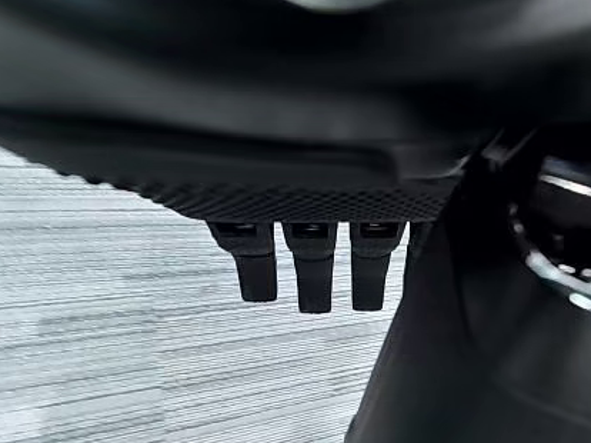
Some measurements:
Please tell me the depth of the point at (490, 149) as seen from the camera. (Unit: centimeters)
About 6.1 centimeters.
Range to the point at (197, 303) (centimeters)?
About 60.3 centimeters.
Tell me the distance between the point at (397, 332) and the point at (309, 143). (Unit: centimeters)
About 3.7 centimeters.
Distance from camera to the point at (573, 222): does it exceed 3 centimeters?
Yes.
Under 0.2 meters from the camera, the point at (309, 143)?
Yes.
